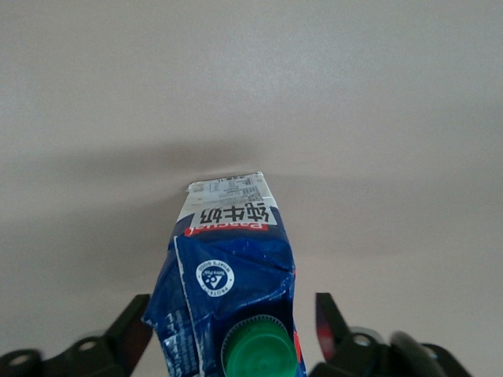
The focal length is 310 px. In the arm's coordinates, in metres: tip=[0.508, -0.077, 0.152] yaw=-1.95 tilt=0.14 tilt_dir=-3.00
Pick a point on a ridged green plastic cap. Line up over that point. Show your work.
Ridged green plastic cap: pixel (259, 353)
Spot straight below the gripper: (233, 300)
Offset right in the image ≈ 0.010 m
Offset up in the image ≈ 0.003 m
Image right, in the arm's axes = (cos(yaw), sin(yaw)) = (cos(-1.95), sin(-1.95)) = (-0.370, -0.929)
Image up, in the arm's axes = (-sin(yaw), cos(yaw)) = (0.929, -0.370)
Move = offset right · image right + offset up · image up = 0.010 · (-0.370, -0.929) + 0.003 · (0.929, -0.370) = (-0.001, -0.010) m
Target = tip + move = (0.508, -0.077) + (-0.001, -0.010) = (0.507, -0.087) m
Distance to move = √((-0.001)² + (-0.010)²) = 0.010 m
Lined up to begin with (within 0.02 m)? 0.010 < 0.02, so yes
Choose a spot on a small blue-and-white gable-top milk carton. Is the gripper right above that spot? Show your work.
Small blue-and-white gable-top milk carton: pixel (231, 268)
Spot straight below the gripper: (233, 300)
Offset right in the image ≈ -0.001 m
Offset up in the image ≈ 0.027 m
Image right, in the arm's axes = (cos(yaw), sin(yaw)) = (cos(-1.95), sin(-1.95)) = (-0.370, -0.929)
Image up, in the arm's axes = (-sin(yaw), cos(yaw)) = (0.929, -0.370)
Move = offset right · image right + offset up · image up = -0.001 · (-0.370, -0.929) + 0.027 · (0.929, -0.370) = (0.025, -0.009) m
Target = tip + move = (0.508, -0.077) + (0.025, -0.009) = (0.533, -0.086) m
Distance to move = √(0.025² + (-0.009)²) = 0.027 m
Lined up (within 0.02 m)? 0.027 ≥ 0.02, so no
